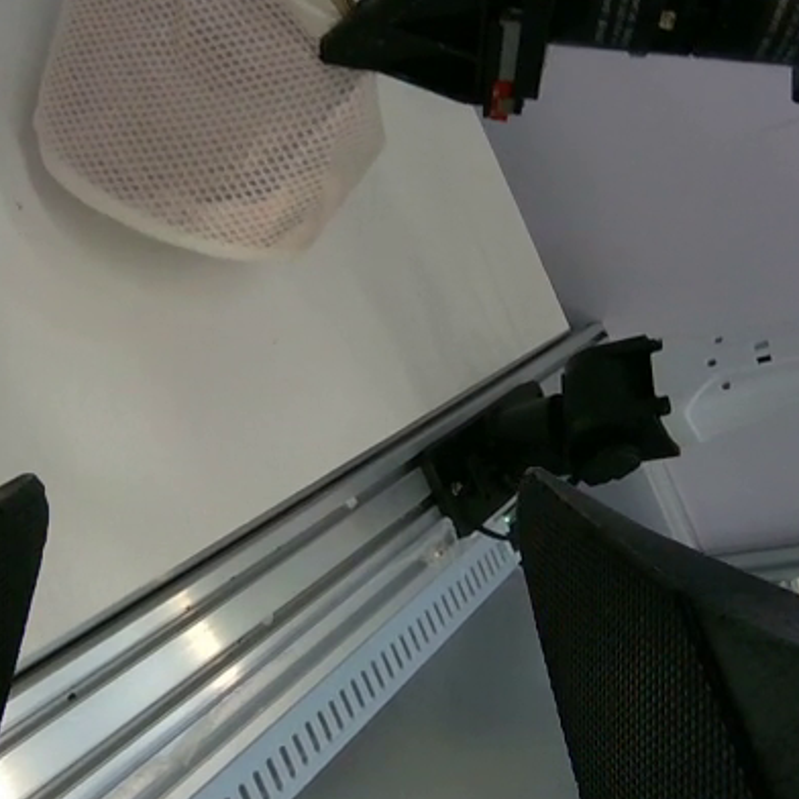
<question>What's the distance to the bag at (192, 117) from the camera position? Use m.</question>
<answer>Looking through the camera, the bag is about 0.378m away.</answer>
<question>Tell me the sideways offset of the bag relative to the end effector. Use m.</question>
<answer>The horizontal offset in the image from the tool tip to the bag is 0.040m left.</answer>
